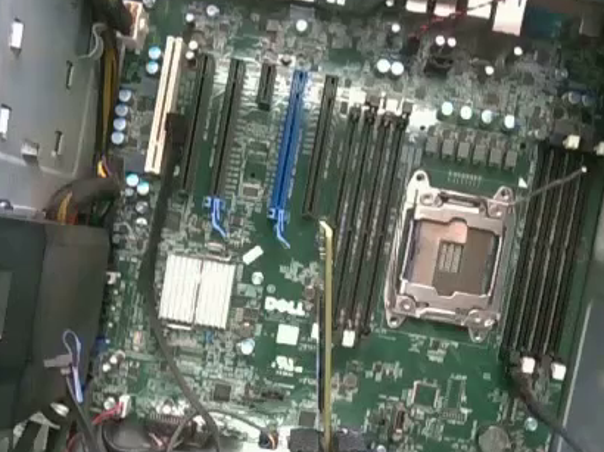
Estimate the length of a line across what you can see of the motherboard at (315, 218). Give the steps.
Actual size ≈ 31.1 cm
Edge pixels: (124, 192), (588, 256)
Size in the image = √((588 − 124)² + (256 − 192)²) = 468 px
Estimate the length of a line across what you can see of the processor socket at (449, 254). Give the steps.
Actual size ≈ 8.6 cm
Edge pixels: (438, 322), (460, 193)
Size in the image = √((460 − 438)² + (322 − 193)²) = 131 px
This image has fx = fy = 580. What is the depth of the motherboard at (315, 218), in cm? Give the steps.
Depth = focal length × actual size ÷ size in the image = 580 × 31.1 ÷ 468 = 38.5 cm
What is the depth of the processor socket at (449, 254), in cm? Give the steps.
Depth = focal length × actual size ÷ size in the image = 580 × 8.6 ÷ 131 = 38.1 cm
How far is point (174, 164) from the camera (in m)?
0.38
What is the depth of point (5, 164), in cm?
26.8
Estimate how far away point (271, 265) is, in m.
0.39
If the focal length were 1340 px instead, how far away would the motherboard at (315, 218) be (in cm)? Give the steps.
Depth = focal length × actual size ÷ size in the image = 1340 × 31.1 ÷ 468 = 89.0 cm
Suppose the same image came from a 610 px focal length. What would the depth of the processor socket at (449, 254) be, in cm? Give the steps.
Depth = focal length × actual size ÷ size in the image = 610 × 8.6 ÷ 131 = 40.0 cm
